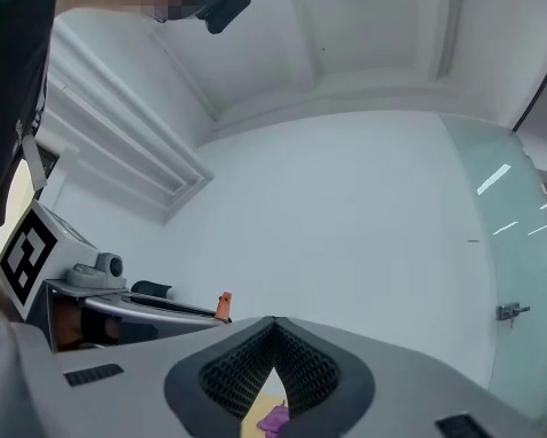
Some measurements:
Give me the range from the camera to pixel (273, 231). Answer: ~105.7 cm
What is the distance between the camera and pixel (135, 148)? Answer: ~112.8 cm
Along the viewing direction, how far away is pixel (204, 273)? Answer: ~111.3 cm
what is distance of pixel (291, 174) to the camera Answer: ~117.3 cm
